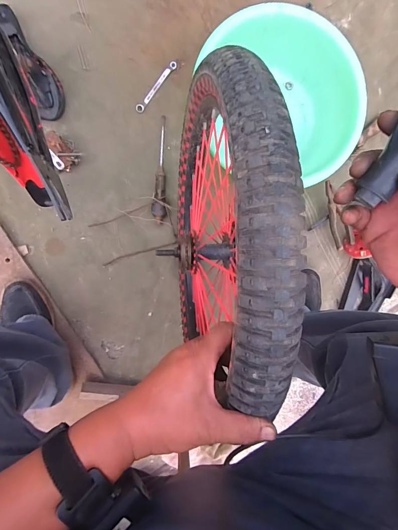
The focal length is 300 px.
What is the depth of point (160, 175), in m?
0.67
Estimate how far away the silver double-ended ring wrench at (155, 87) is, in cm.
67.4
